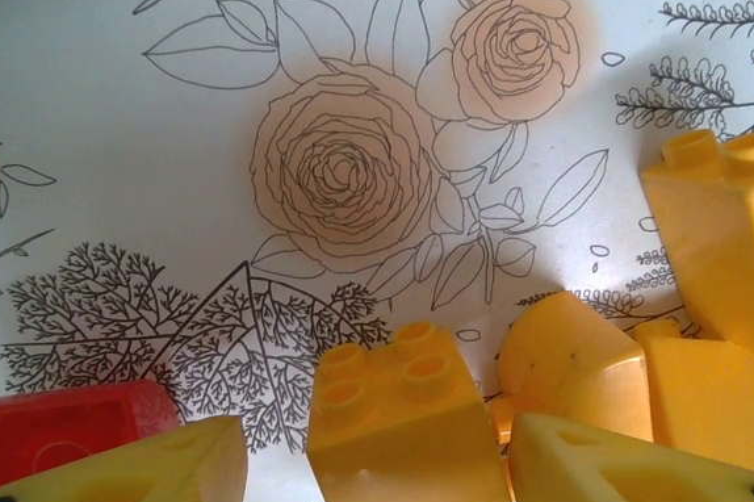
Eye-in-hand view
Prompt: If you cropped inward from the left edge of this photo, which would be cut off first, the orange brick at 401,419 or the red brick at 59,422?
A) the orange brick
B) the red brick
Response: B) the red brick

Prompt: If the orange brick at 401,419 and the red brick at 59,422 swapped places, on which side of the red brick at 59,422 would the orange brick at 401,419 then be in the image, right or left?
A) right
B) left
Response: B) left

